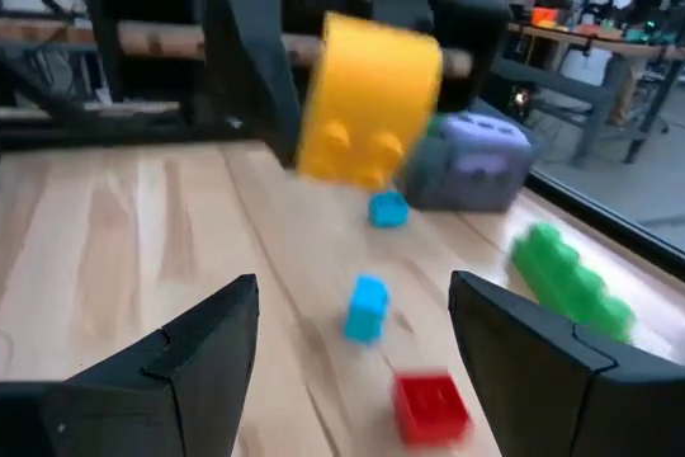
**Which lies at the greater depth: the green brick at pixel <567, 286> or the smaller blue brick at pixel <386, 205>?**
smaller blue brick

**Check whether the width of the smaller blue brick at pixel <386, 205> is under 0.7 in. (yes/no)**
no

**The smaller blue brick at pixel <386, 205> and the green brick at pixel <567, 286>: distance in inches?**
6.7

